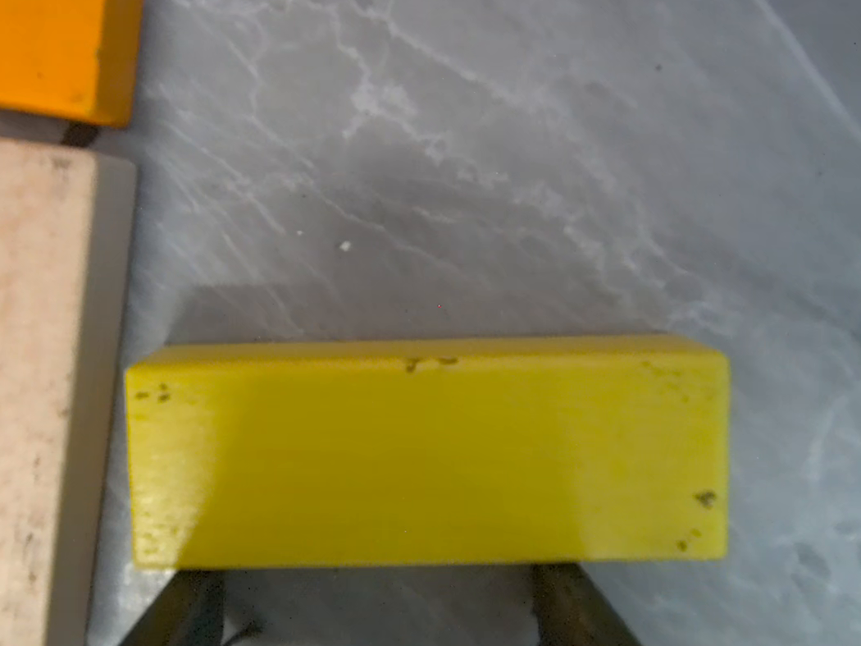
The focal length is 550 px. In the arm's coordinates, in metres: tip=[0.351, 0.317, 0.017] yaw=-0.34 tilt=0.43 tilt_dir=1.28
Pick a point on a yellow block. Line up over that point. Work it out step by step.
Yellow block: pixel (429, 452)
Where the gripper would land: (386, 558)
Error right in the picture ≈ 0.006 m
Error up in the picture ≈ 0.024 m
Picture right, in the arm's axes = (cos(yaw), sin(yaw)) = (cos(-0.34), sin(-0.34)) = (0.943, -0.333)
Picture up, in the arm's axes = (-sin(yaw), cos(yaw)) = (0.333, 0.943)
Move = error right × picture right + error up × picture up = 0.006 × (0.943, -0.333) + 0.024 × (0.333, 0.943) = (0.014, 0.021) m
Goal = tip + move = (0.351, 0.317) + (0.014, 0.021) = (0.365, 0.338) m
Distance to move = √(0.014² + 0.021²) = 0.025 m
Already lined up (within 0.02 m)? 0.025 ≥ 0.02, so no
